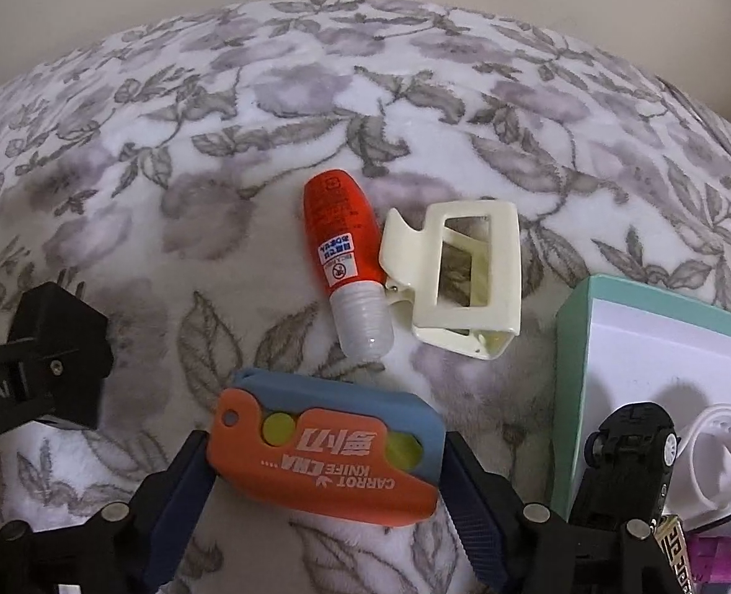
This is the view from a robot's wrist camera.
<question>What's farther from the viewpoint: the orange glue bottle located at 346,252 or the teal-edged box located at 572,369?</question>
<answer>The orange glue bottle</answer>
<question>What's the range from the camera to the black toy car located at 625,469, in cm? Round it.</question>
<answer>Roughly 9 centimetres</answer>
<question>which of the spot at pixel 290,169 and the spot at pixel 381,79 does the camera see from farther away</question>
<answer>The spot at pixel 381,79</answer>
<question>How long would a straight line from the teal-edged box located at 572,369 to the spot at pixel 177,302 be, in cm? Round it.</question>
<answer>Roughly 15 centimetres</answer>
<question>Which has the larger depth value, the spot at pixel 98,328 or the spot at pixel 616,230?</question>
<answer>The spot at pixel 616,230</answer>
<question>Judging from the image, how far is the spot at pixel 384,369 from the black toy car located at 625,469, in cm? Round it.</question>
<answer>Roughly 9 centimetres</answer>
